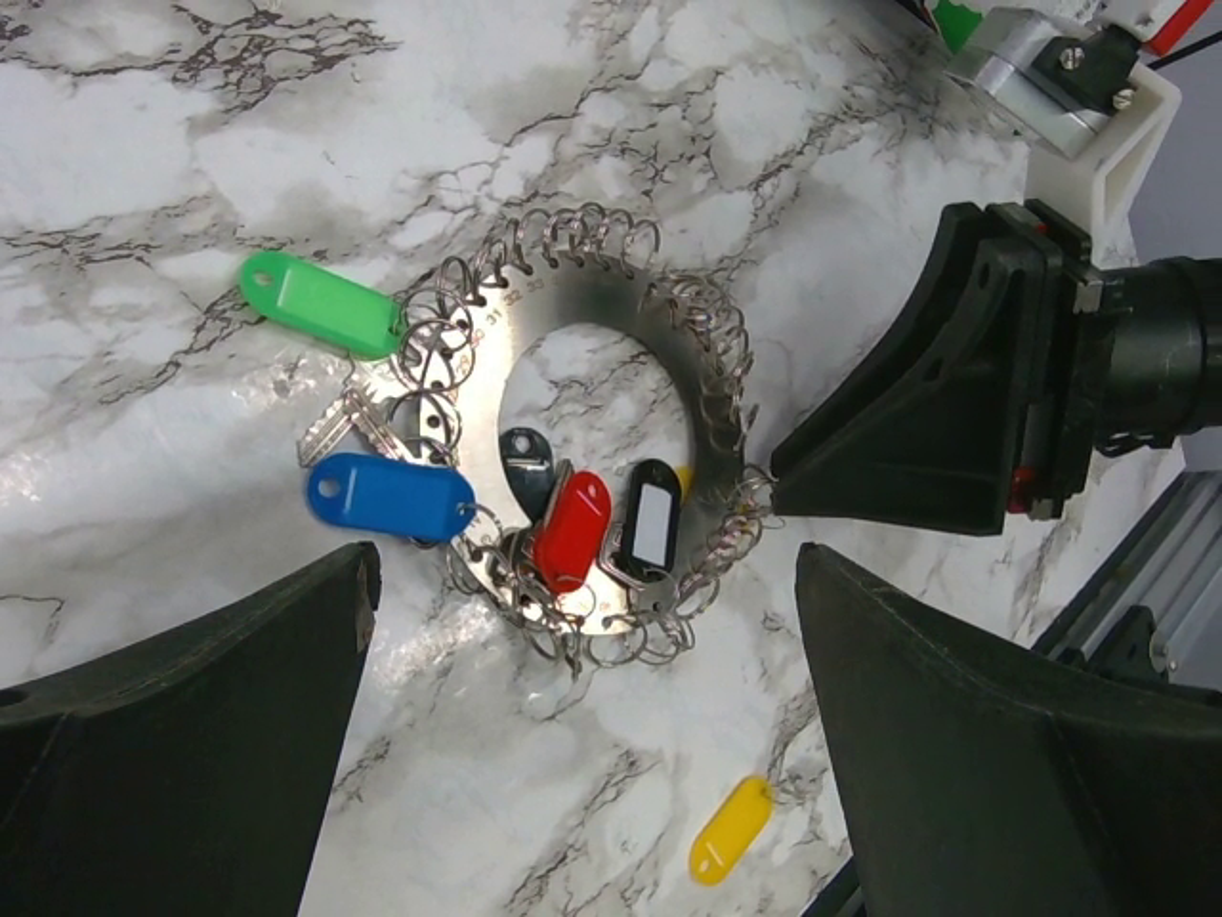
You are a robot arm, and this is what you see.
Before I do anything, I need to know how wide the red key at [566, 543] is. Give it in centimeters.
Approx. 2.1 cm.
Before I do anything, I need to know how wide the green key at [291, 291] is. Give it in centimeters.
Approx. 1.9 cm.
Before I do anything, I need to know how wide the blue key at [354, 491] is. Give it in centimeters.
Approx. 2.1 cm.
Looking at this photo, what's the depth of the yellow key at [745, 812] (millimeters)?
Approx. 306 mm.
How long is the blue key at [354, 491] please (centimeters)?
Approx. 4.9 cm.
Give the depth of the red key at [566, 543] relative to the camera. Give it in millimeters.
Approx. 250 mm.
